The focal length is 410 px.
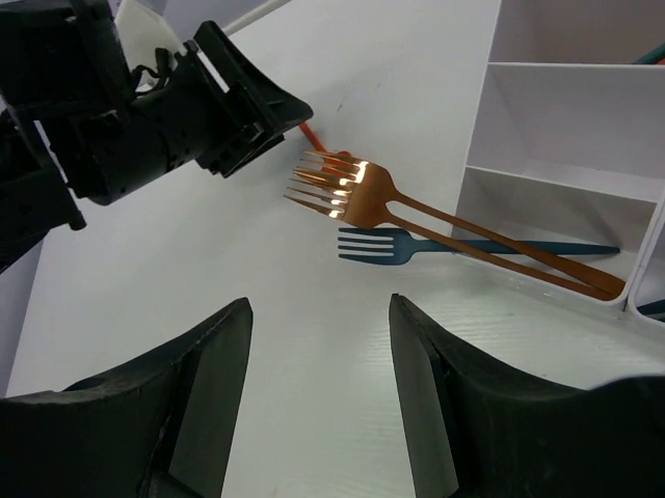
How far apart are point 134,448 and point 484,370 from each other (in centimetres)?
6.3

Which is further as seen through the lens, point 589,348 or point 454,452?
point 589,348

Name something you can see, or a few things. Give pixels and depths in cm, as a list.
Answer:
- white divided tray [566,109]: 21.7 cm
- teal fork [379,248]: 24.9 cm

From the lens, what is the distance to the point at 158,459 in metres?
0.07

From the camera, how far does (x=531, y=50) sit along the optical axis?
0.23m

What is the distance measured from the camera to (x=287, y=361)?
0.38 m

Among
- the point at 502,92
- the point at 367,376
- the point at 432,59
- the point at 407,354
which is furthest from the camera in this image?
the point at 432,59

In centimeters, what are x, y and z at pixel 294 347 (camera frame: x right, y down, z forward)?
(-3.7, 8.8, 37.9)

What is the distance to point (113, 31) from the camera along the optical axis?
0.780 ft

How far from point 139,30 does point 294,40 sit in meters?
0.24

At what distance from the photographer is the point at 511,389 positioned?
67mm

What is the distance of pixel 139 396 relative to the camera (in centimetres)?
6.5

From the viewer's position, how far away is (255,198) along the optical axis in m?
0.46

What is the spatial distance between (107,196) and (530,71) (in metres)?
0.26

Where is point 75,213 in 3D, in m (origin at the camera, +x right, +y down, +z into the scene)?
(-0.162, -0.024, 0.253)

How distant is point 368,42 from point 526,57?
23.5cm

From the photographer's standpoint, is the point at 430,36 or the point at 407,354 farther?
the point at 430,36

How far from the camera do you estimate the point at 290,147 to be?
450 millimetres
